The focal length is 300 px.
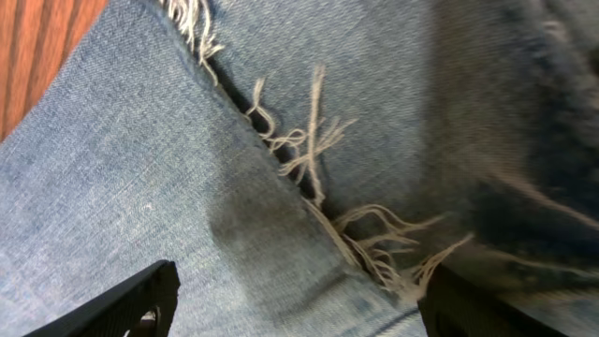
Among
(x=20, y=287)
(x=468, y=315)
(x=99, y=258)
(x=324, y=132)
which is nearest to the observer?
(x=468, y=315)

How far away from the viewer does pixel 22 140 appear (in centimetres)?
13.1

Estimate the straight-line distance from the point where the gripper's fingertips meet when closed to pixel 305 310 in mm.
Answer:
38

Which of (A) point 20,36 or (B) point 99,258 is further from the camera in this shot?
(B) point 99,258

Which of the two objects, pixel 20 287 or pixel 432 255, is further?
pixel 20 287

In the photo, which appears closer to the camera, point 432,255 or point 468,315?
point 468,315

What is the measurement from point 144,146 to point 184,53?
40mm

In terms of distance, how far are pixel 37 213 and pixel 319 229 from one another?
14.7cm

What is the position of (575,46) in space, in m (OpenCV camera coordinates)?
(0.057, -0.025, 0.062)

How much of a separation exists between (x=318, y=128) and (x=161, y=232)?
86 millimetres

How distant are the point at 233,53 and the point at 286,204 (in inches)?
1.99

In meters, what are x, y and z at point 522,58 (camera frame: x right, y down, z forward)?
(0.049, -0.024, 0.065)

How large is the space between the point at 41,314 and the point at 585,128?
0.964 feet

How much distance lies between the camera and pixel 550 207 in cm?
7.3

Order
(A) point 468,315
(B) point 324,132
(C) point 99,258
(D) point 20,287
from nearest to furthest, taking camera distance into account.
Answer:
1. (A) point 468,315
2. (B) point 324,132
3. (C) point 99,258
4. (D) point 20,287

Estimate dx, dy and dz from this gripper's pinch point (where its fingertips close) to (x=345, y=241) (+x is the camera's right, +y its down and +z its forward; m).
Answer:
(0.017, -0.010, 0.006)

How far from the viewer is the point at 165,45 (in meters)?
0.092

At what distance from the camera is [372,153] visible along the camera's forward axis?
0.088m

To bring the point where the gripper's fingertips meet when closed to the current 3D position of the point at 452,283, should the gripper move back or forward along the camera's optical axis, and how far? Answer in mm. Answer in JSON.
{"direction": "back", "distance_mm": 19}

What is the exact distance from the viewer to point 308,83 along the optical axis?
8.4 cm

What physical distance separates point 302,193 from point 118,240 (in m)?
0.099

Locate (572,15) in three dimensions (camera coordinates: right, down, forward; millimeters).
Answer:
(55, -30, 60)

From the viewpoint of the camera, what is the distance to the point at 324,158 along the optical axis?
9.3 centimetres

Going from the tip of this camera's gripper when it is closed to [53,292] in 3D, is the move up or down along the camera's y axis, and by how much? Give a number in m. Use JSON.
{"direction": "down", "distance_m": 0.042}

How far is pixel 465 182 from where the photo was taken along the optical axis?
80mm

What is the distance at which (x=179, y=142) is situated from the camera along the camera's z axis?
106 mm

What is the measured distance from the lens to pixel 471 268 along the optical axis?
88 millimetres
